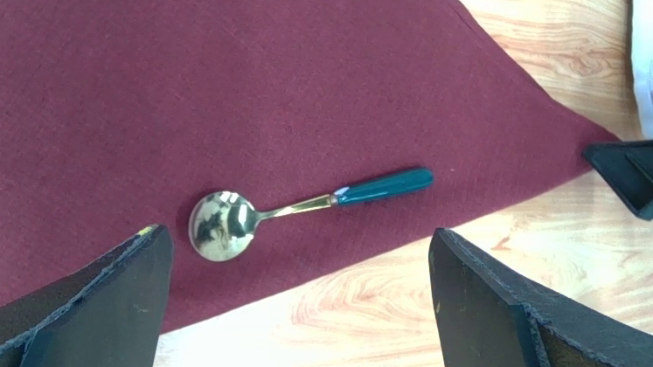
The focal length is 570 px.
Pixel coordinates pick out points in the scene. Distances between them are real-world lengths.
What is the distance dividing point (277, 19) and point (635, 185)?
289mm

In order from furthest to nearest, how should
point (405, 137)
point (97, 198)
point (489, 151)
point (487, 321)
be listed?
point (489, 151)
point (405, 137)
point (97, 198)
point (487, 321)

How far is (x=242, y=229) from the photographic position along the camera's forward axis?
1.113 feet

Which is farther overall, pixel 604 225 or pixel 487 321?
pixel 604 225

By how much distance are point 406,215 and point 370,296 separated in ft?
0.20

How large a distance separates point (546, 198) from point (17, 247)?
40.4cm

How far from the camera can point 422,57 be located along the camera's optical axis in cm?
41.7

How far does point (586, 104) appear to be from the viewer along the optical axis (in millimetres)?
518

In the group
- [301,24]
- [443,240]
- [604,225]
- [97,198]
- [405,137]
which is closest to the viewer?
[443,240]

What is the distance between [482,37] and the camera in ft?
1.47

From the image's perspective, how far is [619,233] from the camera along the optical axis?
0.55m

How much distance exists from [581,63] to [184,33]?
364 millimetres

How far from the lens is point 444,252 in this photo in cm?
13.5

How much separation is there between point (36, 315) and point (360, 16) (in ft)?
1.11

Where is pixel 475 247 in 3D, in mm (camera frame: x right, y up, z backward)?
(33, -14, -129)

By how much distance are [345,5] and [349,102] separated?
66mm

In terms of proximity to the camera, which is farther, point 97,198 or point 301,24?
point 301,24

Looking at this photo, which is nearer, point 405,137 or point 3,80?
point 3,80

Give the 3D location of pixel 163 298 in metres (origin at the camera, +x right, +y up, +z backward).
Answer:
(-0.040, -0.028, -0.138)

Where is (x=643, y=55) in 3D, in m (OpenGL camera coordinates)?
(0.268, 0.108, -0.485)

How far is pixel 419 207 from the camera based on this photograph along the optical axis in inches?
16.30

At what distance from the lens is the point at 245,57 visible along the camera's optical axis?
34.6 centimetres

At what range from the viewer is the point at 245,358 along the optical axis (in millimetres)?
351
